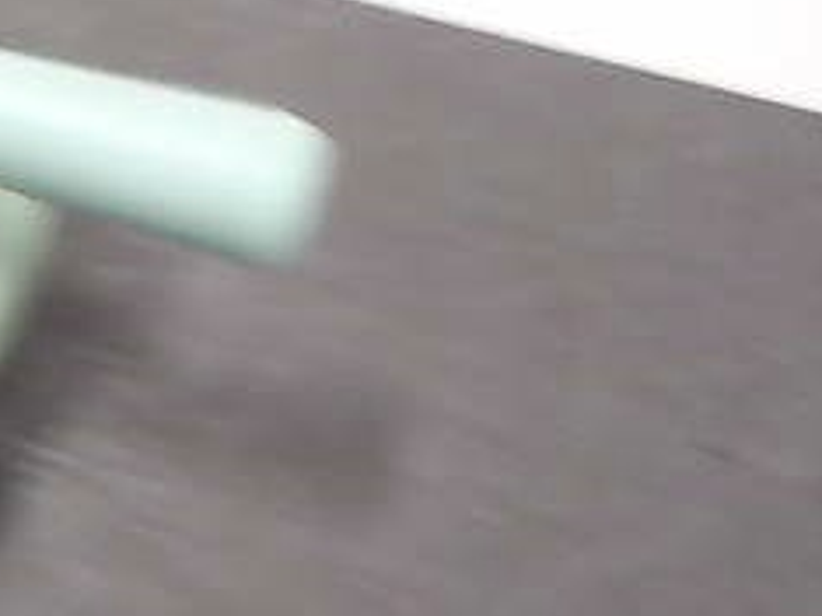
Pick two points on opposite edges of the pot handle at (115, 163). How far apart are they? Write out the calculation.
Actual span ≈ 2.7 cm
Edges: (105, 212), (133, 82)
Span in the image = √((133 - 105)² + (212 - 82)²) = 133 px
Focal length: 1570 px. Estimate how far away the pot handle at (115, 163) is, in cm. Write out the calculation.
Distance from the camera = focal length × actual span / span in the image = 1570 × 2.7 / 133 = 31.9 cm
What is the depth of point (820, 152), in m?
0.651
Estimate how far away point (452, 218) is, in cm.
55.1
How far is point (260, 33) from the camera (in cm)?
65.5
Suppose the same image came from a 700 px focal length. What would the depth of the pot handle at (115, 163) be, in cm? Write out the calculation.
Distance from the camera = focal length × actual span / span in the image = 700 × 2.7 / 133 = 14.2 cm
